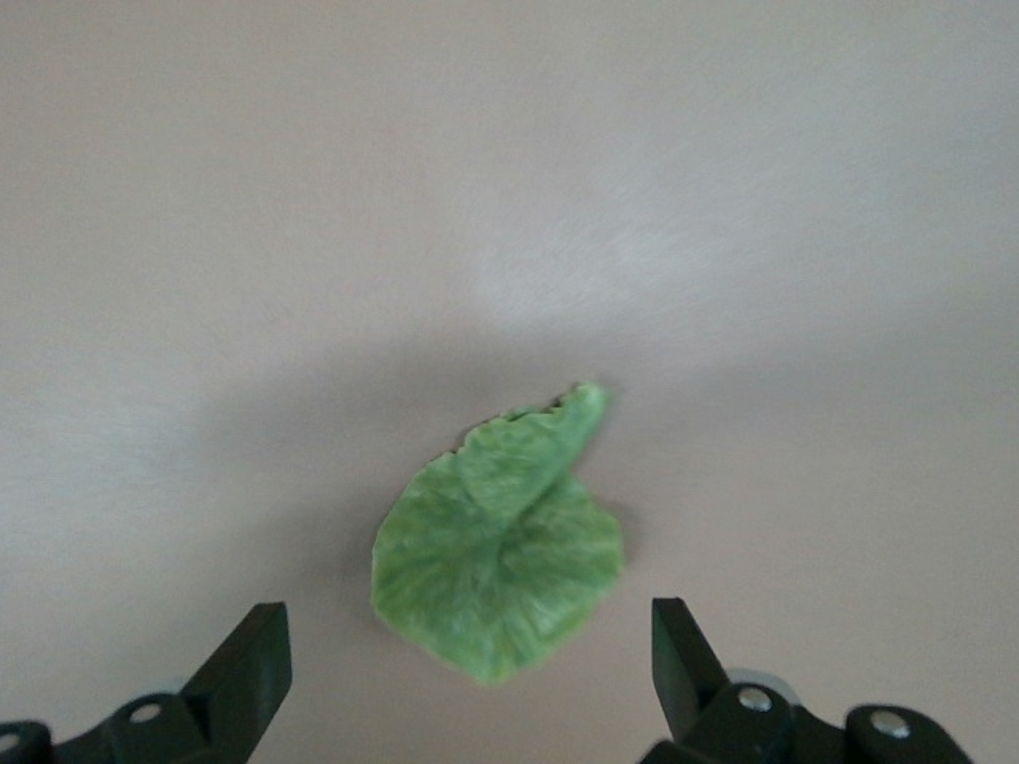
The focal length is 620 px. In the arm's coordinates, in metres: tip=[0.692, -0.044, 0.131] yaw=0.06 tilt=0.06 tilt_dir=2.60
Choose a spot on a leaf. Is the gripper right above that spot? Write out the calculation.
Leaf: pixel (502, 565)
Where the gripper would land: (502, 488)
Offset right in the image ≈ 0.000 m
Offset up in the image ≈ -0.038 m
Image right, in the arm's axes = (cos(yaw), sin(yaw)) = (cos(0.06), sin(0.06)) = (0.998, 0.060)
Image up, in the arm's axes = (-sin(yaw), cos(yaw)) = (-0.060, 0.998)
Move = offset right × image right + offset up × image up = 0.000 × (0.998, 0.060) + (-0.038) × (-0.060, 0.998) = (0.002, -0.038) m
Target = tip + move = (0.692, -0.044) + (0.002, -0.038) = (0.694, -0.082) m
Distance to move = √(0.002² + (-0.038)²) = 0.038 m
Lined up (within 0.02 m)? 0.038 ≥ 0.02, so no
